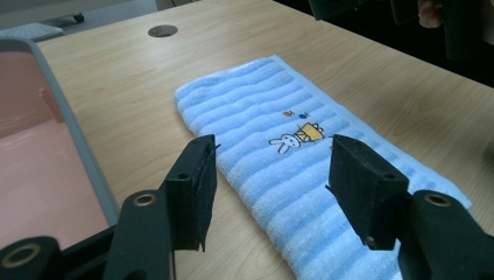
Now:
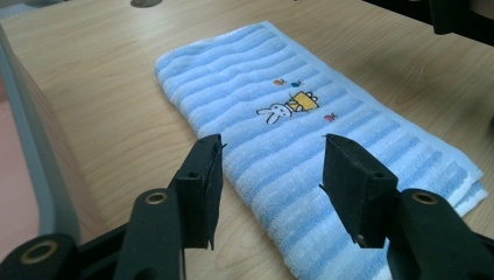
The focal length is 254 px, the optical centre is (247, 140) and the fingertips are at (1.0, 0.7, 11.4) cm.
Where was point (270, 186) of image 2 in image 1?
[284, 211]
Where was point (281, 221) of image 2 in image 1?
[294, 243]
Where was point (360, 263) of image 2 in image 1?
out of view
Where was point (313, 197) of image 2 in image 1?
[322, 222]
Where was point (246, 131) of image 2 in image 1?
[260, 160]
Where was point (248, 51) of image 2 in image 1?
[259, 83]
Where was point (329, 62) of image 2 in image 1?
[332, 95]
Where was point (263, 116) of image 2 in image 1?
[275, 146]
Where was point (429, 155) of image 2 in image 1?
[423, 185]
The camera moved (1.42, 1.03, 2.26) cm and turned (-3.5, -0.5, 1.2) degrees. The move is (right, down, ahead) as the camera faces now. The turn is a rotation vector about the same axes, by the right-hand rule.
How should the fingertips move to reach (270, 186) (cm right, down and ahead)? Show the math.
In image 1: (284, 211)
Lens distortion: small
Corrected for the turn = (284, 211) rotated by (3.5, 0.5, -1.2) degrees = (287, 194)
Parallax in x = 287 - 270 = 17 px
Pixels from centre = 287 - 247 = 40 px
Depth = (focal length * move right - pixels from centre * move ahead) / parallax = (254 * 1.42 - 40 * 2.26) / 17 = (360.68 - 90.4) / 17 = 270.28 / 17 = 15.9 cm
Right of the camera = (x - centre x) * depth / focal length = (270 - 247) * 15.9 / 254 = 1.4 cm
Down from the camera = (y - centre y) * depth / focal length = (186 - 140) * 15.9 / 254 = 2.9 cm
Offset = (right, down, depth) - fingertips = (1.4, 2.9, 15.9) - (1.0, 0.7, 11.4) = (0.4, 2.2, 4.5) cm
Would the fingertips close on that exact spot? no
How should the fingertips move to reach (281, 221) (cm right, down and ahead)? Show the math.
In image 1: (294, 243)
Lens distortion: small
Corrected for the turn = (294, 243) rotated by (3.5, 0.5, -1.2) degrees = (297, 225)
Parallax in x = 297 - 281 = 16 px
Pixels from centre = 297 - 247 = 50 px
Depth = (focal length * move right - pixels from centre * move ahead) / parallax = (254 * 1.42 - 50 * 2.26) / 16 = (360.68 - 113) / 16 = 247.68 / 16 = 15.5 cm
Right of the camera = (x - centre x) * depth / focal length = (281 - 247) * 15.5 / 254 = 2.1 cm
Down from the camera = (y - centre y) * depth / focal length = (221 - 140) * 15.5 / 254 = 4.9 cm
Offset = (right, down, depth) - fingertips = (2.1, 4.9, 15.5) - (1.0, 0.7, 11.4) = (1.1, 4.2, 4.1) cm
Would the fingertips close on that exact spot? no
